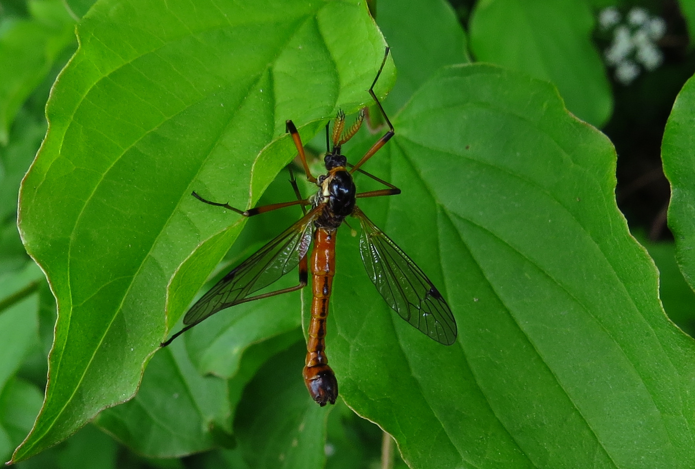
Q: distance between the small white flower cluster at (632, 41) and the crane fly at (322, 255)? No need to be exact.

approx. 64mm

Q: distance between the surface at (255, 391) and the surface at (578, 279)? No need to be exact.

approx. 37mm

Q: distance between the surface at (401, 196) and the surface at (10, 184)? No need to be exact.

approx. 59mm

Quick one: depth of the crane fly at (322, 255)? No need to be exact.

approx. 62mm

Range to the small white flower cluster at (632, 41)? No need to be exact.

approx. 103mm

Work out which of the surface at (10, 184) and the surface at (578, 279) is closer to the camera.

the surface at (578, 279)

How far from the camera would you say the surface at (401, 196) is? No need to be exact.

approx. 60mm

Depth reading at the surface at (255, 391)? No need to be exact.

approx. 78mm

